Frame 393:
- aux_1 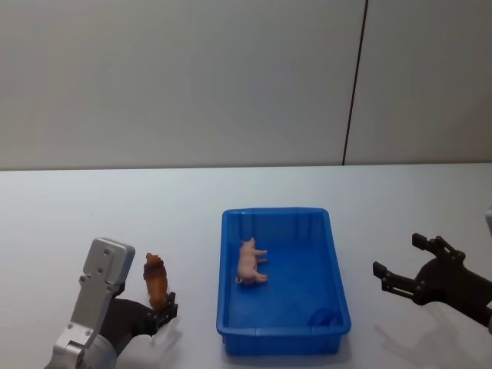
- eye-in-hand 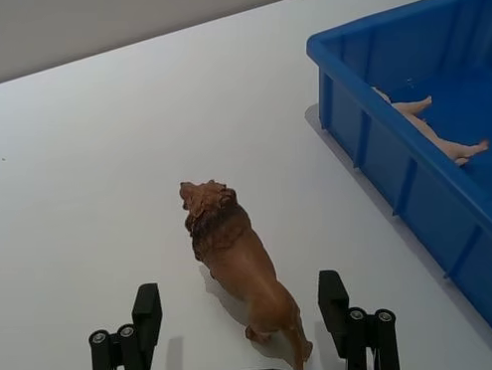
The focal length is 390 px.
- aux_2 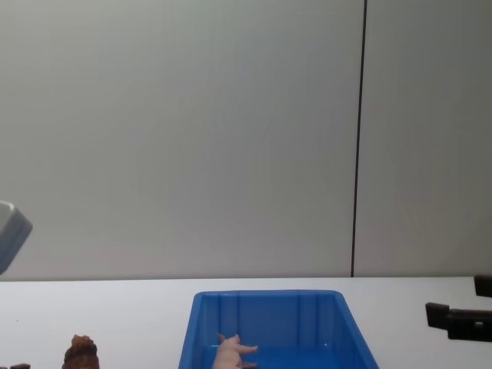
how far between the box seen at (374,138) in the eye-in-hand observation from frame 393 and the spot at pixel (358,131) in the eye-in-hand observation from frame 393 Around 1.4 cm
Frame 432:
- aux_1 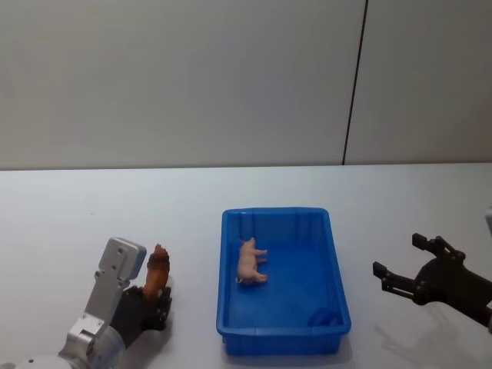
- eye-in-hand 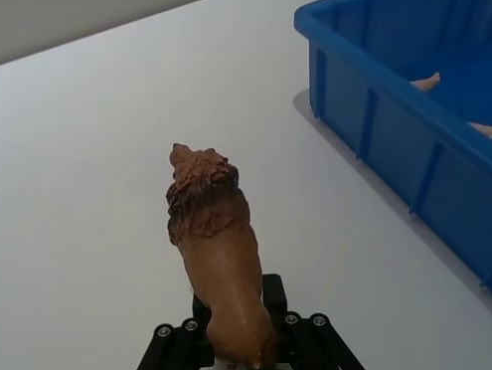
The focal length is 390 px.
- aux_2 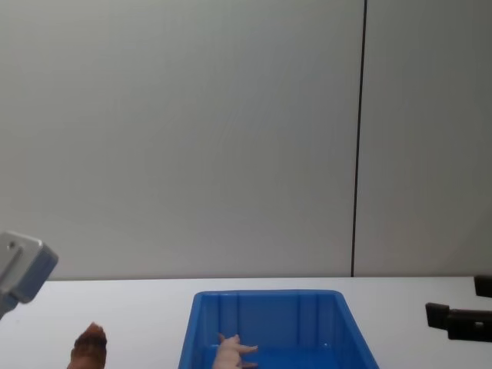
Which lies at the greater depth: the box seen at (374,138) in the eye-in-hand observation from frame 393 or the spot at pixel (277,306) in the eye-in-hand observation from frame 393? The box seen at (374,138) in the eye-in-hand observation from frame 393
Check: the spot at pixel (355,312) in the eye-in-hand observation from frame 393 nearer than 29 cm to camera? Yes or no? Yes
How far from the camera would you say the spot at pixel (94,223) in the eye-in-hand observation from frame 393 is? Around 26.0 cm
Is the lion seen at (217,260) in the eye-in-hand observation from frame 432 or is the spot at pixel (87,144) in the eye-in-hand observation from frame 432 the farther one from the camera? The spot at pixel (87,144) in the eye-in-hand observation from frame 432
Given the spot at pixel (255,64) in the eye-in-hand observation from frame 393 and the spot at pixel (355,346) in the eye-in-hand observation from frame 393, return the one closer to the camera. The spot at pixel (355,346) in the eye-in-hand observation from frame 393
